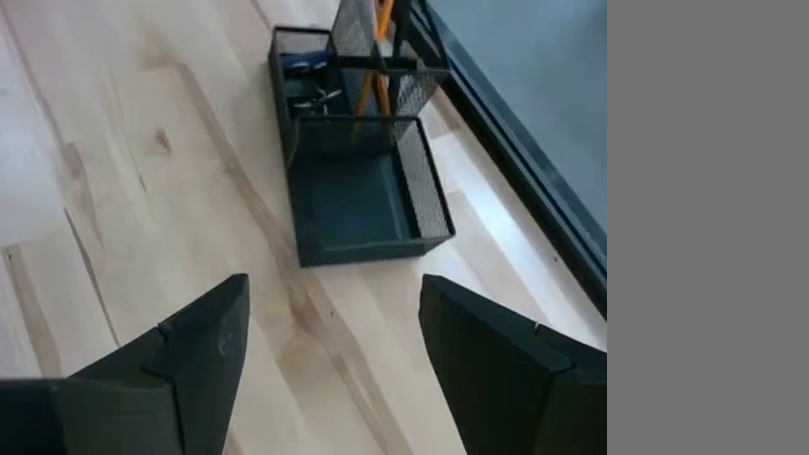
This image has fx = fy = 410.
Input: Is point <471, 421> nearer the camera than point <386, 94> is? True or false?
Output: true
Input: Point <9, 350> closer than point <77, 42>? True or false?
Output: true
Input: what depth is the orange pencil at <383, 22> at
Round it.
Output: 31 cm
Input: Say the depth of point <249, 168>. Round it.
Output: 33 cm
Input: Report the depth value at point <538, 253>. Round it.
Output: 37 cm
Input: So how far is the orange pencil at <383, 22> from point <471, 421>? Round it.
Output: 30 cm
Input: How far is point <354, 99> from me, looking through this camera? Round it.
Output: 36 cm
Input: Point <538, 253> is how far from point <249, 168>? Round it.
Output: 27 cm
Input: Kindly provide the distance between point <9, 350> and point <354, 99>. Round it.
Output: 31 cm
